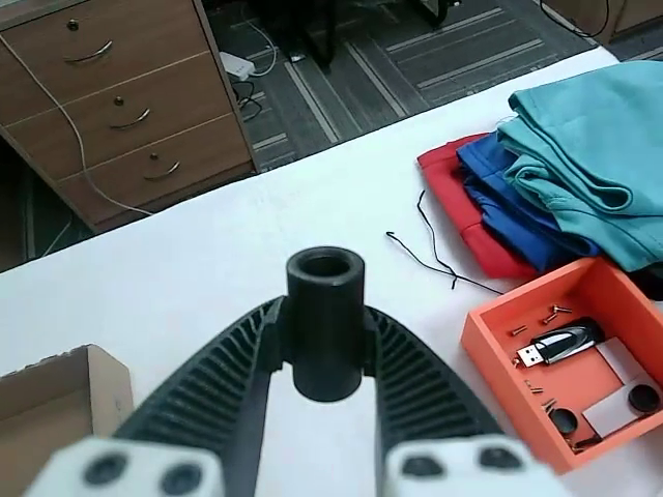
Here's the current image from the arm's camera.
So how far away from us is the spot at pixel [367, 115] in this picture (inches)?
53.9
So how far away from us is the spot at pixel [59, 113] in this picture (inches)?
40.4
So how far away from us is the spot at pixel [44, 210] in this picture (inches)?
53.2
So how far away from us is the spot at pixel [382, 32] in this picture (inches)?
61.4
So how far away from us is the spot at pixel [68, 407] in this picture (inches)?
13.6
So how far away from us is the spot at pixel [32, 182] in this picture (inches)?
56.0
